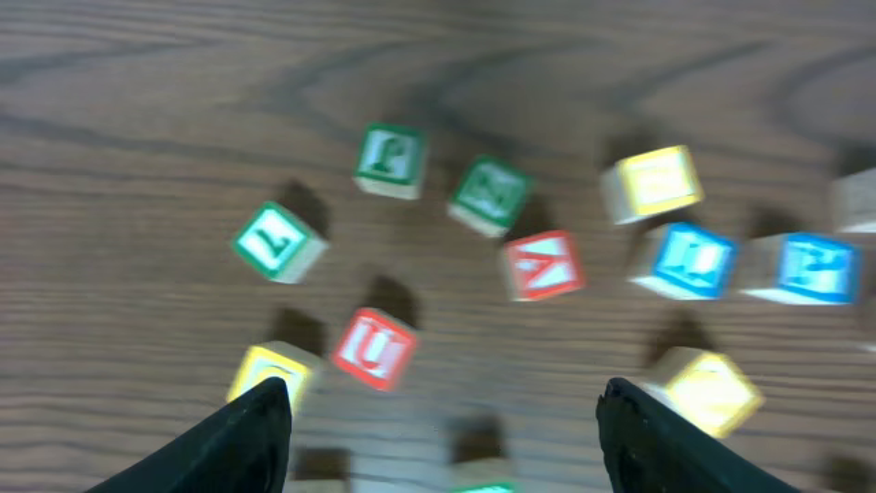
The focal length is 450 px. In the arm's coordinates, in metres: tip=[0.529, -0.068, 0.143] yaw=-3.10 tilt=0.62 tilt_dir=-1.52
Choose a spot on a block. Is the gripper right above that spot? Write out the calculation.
Block: pixel (487, 200)
Where the gripper would land: (439, 353)
Offset right in the image ≈ 0.023 m
Offset up in the image ≈ 0.077 m
Image right, in the arm's axes = (cos(yaw), sin(yaw)) = (cos(-3.10), sin(-3.10)) = (-0.999, -0.042)
Image up, in the arm's axes = (-sin(yaw), cos(yaw)) = (0.042, -0.999)
Move = offset right × image right + offset up × image up = 0.023 × (-0.999, -0.042) + 0.077 × (0.042, -0.999) = (-0.020, -0.078) m
New position = tip + move = (0.529, -0.068) + (-0.020, -0.078) = (0.509, -0.146) m
Distance to move = √((-0.020)² + (-0.078)²) = 0.081 m
Lined up (within 0.02 m)? 0.081 ≥ 0.02, so no
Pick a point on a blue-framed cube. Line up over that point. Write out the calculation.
Blue-framed cube: pixel (801, 264)
Where the gripper would land: (439, 353)
Offset right in the image ≈ 0.177 m
Offset up in the image ≈ 0.047 m
Image right, in the arm's axes = (cos(yaw), sin(yaw)) = (cos(-3.10), sin(-3.10)) = (-0.999, -0.042)
Image up, in the arm's axes = (-sin(yaw), cos(yaw)) = (0.042, -0.999)
Move = offset right × image right + offset up × image up = 0.177 × (-0.999, -0.042) + 0.047 × (0.042, -0.999) = (-0.175, -0.054) m
New position = tip + move = (0.529, -0.068) + (-0.175, -0.054) = (0.354, -0.122) m
Distance to move = √((-0.175)² + (-0.054)²) = 0.183 m
Lined up before the move (within 0.02 m)? 0.183 ≥ 0.02, so no
